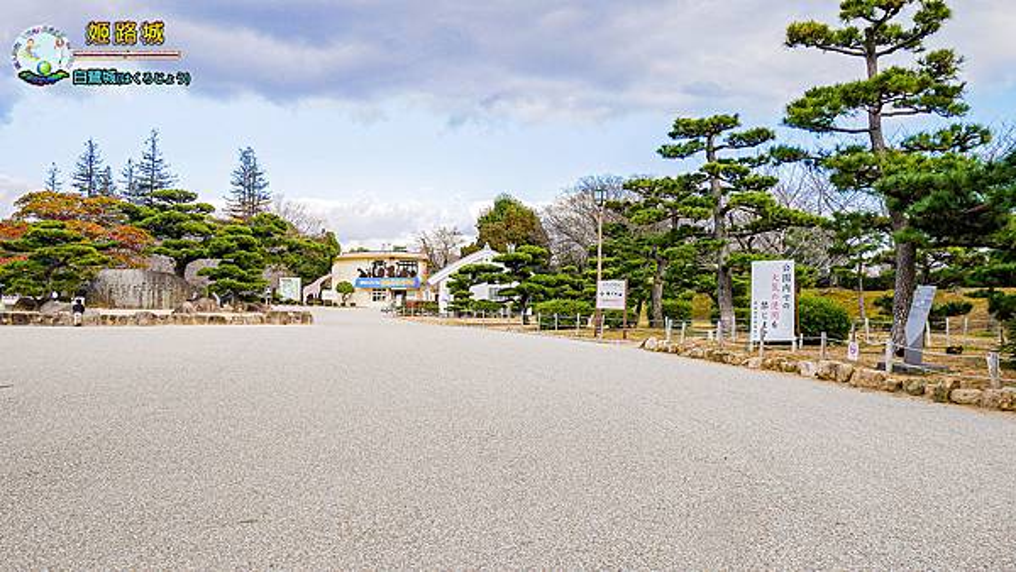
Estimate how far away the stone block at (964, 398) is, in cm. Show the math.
Opposite edges: (950, 395), (982, 397)
Real size ≈ 37.0 cm
Apparent size = √((982 - 950)² + (397 - 395)²) = 32 px
Focal length ≈ 700 px
Distance from the camera = focal length × real size / apparent size = 700 × 37.0 / 32 = 809.4 cm
